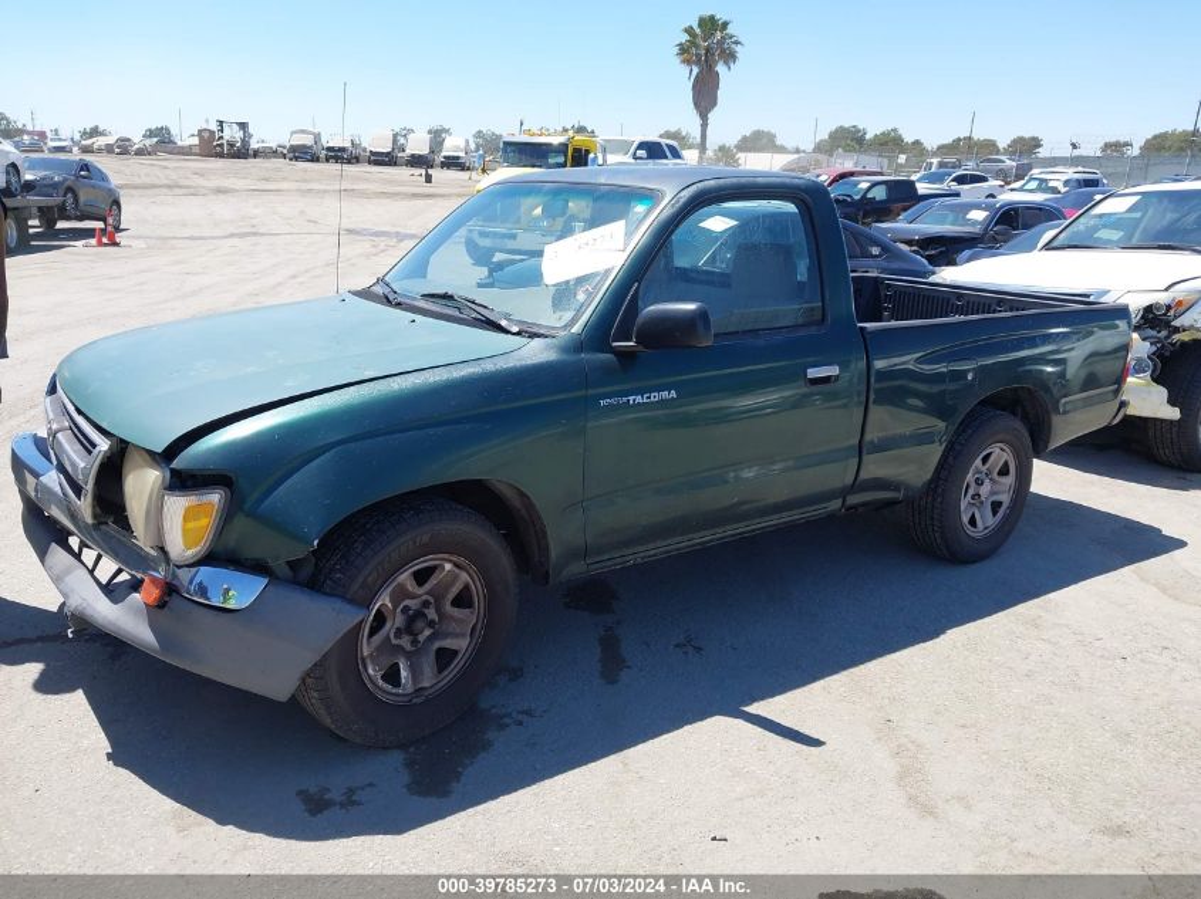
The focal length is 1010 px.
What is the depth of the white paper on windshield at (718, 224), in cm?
415.6
